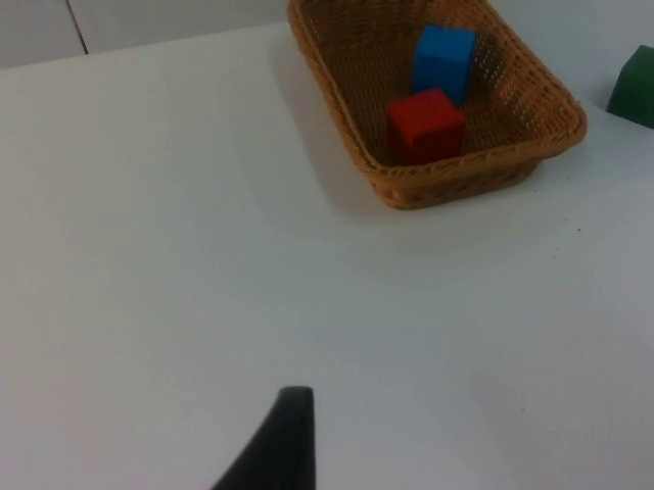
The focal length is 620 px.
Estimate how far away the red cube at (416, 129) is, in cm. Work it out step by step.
Physical size ≈ 6.9 cm
Edge pixels: (387, 137), (464, 118)
Apparent size = √((464 - 387)² + (137 - 118)²) = 79 px
Depth = focal length · physical size / apparent size = 620 · 6.9 / 79 = 54.2 cm
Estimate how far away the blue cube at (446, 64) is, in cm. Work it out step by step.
Physical size ≈ 5.2 cm
Edge pixels: (414, 58), (469, 69)
Apparent size = √((469 - 414)² + (69 - 58)²) = 56 px
Depth = focal length · physical size / apparent size = 620 · 5.2 / 56 = 57.6 cm
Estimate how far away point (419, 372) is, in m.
0.443
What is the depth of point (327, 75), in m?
0.560
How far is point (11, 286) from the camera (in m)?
0.504
